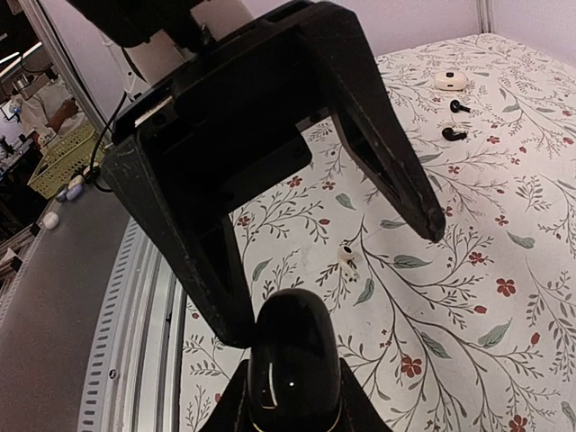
Operator: How much distance separates the camera from the spot at (56, 358), in inches? Answer in a sentence.
Robot: The spot at (56, 358) appears at a camera distance of 11.1 inches.
Operator: Where along the depth axis is the spot at (415, 352), counting from the camera, in inches? Tell me briefly.
Robot: The spot at (415, 352) sits 7.3 inches from the camera.
Operator: Relative to the camera, is the spot at (505, 336) farther off than the spot at (184, 232)?
Robot: yes
Operator: Quick one: the spot at (301, 95) or the spot at (289, 197), which is farther out from the camera? Answer in a sentence.
Robot: In terms of distance to the camera, between the spot at (289, 197) and the spot at (301, 95) the larger belongs to the spot at (289, 197).
Operator: From this vantage point, how far off is the spot at (226, 348), in inches? Answer in a sentence.
Robot: The range from the camera to the spot at (226, 348) is 9.4 inches.
Operator: How far from the spot at (289, 197) is the spot at (184, 232), in inches? Answer in a sentence.
Robot: A straight line from the spot at (184, 232) to the spot at (289, 197) would be 10.4 inches long.
